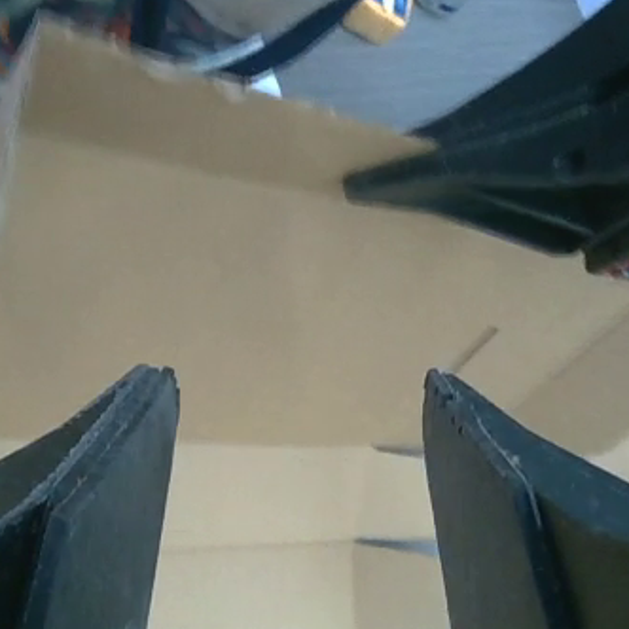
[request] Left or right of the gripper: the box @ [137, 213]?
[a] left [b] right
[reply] a
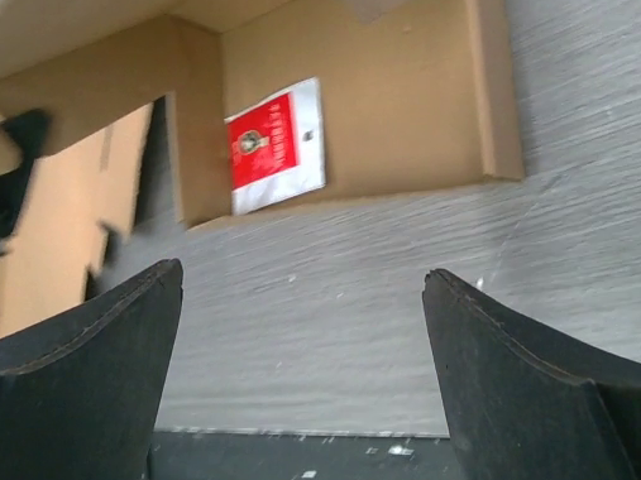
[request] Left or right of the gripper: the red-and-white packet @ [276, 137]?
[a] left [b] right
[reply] a
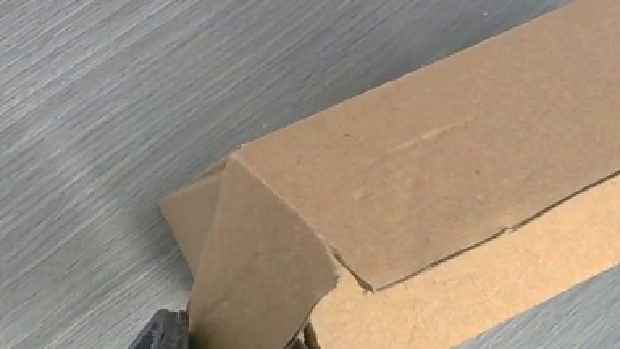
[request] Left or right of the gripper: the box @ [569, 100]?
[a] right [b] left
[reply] a
